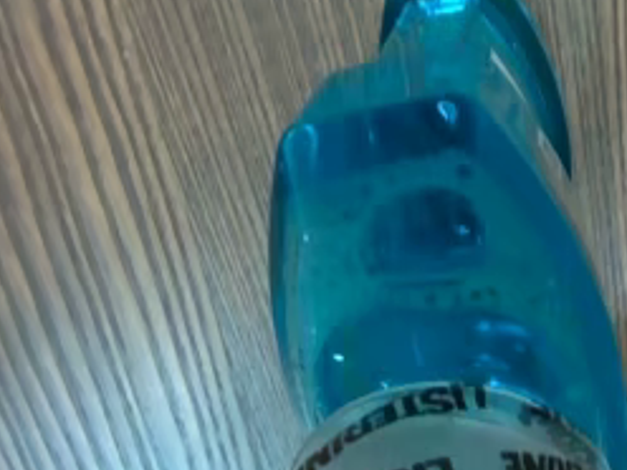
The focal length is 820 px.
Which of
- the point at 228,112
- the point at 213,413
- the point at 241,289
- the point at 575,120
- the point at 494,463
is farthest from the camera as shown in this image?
the point at 213,413

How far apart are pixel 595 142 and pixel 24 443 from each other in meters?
0.210

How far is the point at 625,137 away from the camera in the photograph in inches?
7.96

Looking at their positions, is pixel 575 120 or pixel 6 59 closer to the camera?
pixel 575 120

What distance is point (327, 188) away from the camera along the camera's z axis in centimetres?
8.3

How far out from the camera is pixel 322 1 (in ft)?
0.674

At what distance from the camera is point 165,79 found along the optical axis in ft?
0.734

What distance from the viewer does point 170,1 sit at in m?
0.214

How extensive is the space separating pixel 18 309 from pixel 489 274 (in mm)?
215

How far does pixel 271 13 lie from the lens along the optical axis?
210 millimetres

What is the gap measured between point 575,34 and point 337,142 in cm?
13.2

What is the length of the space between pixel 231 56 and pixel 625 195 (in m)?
0.109

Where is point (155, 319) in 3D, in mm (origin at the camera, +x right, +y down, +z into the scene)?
(-46, 26, 258)

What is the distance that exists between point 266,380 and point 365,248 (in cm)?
18.4

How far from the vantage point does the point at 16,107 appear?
0.776ft

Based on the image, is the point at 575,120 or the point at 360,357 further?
the point at 575,120

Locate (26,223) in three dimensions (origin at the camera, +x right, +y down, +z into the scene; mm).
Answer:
(-80, -3, 252)

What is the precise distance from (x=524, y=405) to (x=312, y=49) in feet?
0.501

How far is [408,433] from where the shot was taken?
0.230 feet

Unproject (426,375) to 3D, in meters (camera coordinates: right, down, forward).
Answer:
(0.011, 0.013, 0.076)

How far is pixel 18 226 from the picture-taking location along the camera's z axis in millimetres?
253

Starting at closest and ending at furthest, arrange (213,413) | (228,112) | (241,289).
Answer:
(228,112), (241,289), (213,413)

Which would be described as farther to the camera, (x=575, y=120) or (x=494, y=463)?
(x=575, y=120)
